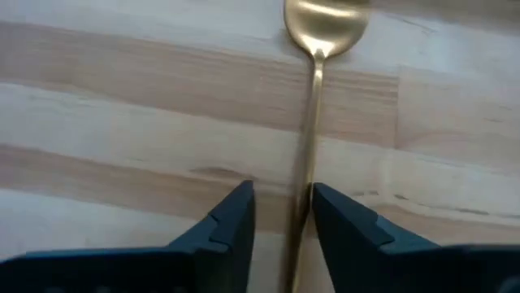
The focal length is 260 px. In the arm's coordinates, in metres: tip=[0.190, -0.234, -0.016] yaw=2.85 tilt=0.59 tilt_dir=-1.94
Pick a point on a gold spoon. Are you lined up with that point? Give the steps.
Gold spoon: pixel (326, 23)
Spot straight below the gripper: (290, 191)
Offset right in the image ≈ 0.018 m
Offset up in the image ≈ 0.076 m
Image right, in the arm's axes = (cos(yaw), sin(yaw)) = (cos(2.85), sin(2.85)) = (-0.958, 0.287)
Image up, in the arm's axes = (-sin(yaw), cos(yaw)) = (-0.287, -0.958)
Move = offset right × image right + offset up × image up = 0.018 × (-0.958, 0.287) + 0.076 × (-0.287, -0.958) = (-0.039, -0.068) m
Target = tip + move = (0.190, -0.234) + (-0.039, -0.068) = (0.151, -0.302) m
Distance to move = √((-0.039)² + (-0.068)²) = 0.078 m
Lined up (within 0.02 m)? 0.078 ≥ 0.02, so no
